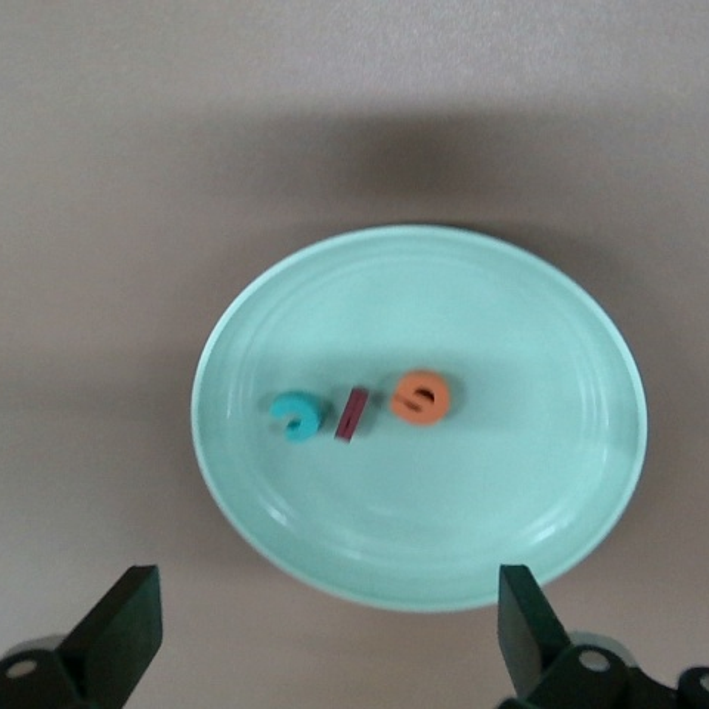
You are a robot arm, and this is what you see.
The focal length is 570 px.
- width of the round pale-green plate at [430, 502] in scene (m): 0.191
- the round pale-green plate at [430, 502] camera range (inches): 11.1
